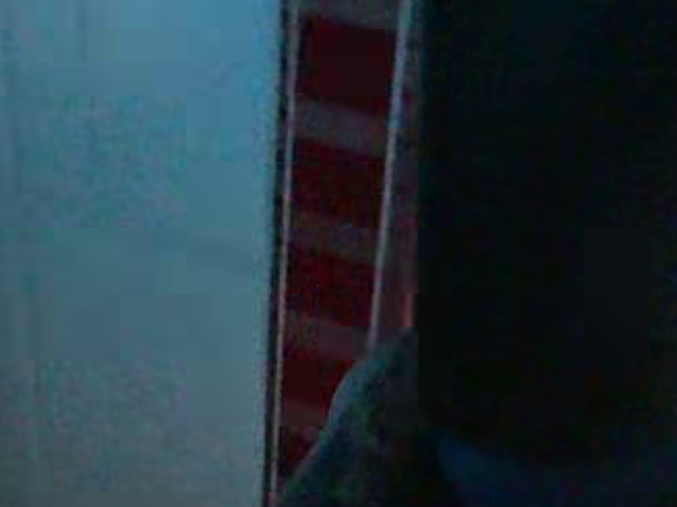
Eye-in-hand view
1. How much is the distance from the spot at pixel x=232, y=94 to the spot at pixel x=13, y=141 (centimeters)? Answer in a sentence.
The vector from the spot at pixel x=232, y=94 to the spot at pixel x=13, y=141 has a length of 15.4 cm.
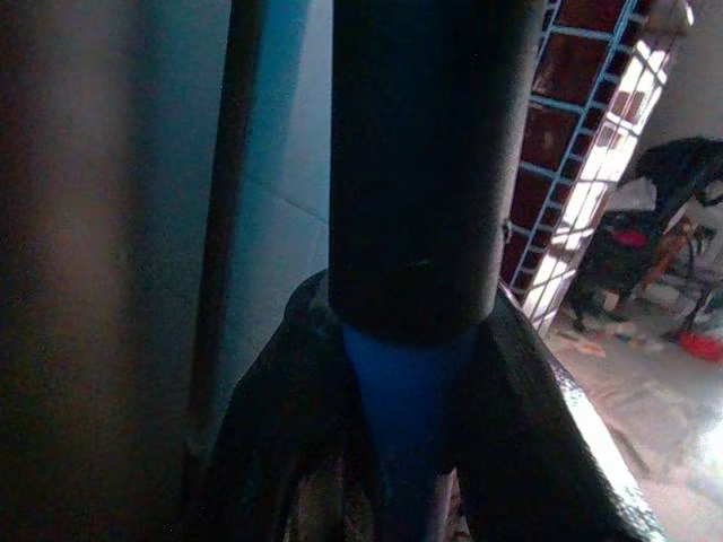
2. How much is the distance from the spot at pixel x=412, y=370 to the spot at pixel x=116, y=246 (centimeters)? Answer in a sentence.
The vector from the spot at pixel x=412, y=370 to the spot at pixel x=116, y=246 has a length of 50.0 cm.
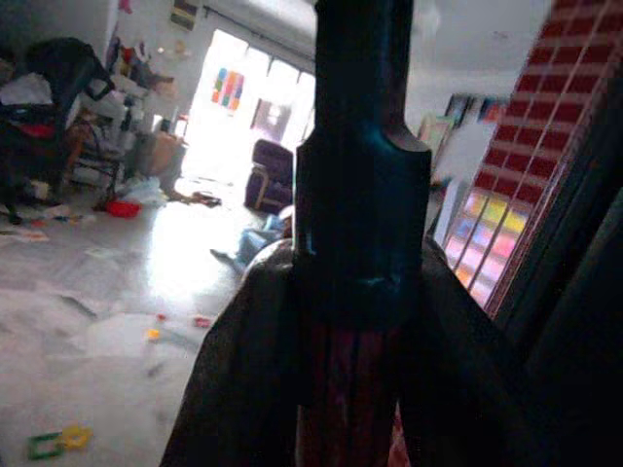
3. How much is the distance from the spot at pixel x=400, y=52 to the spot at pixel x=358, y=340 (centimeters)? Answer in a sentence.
The vector from the spot at pixel x=400, y=52 to the spot at pixel x=358, y=340 has a length of 4.7 cm.
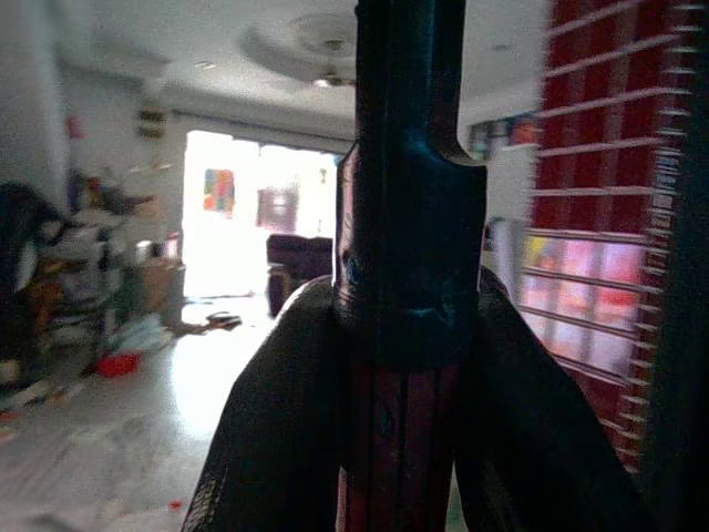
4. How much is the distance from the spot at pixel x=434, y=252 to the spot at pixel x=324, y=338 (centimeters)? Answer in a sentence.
The vector from the spot at pixel x=434, y=252 to the spot at pixel x=324, y=338 has a length of 2.1 cm.
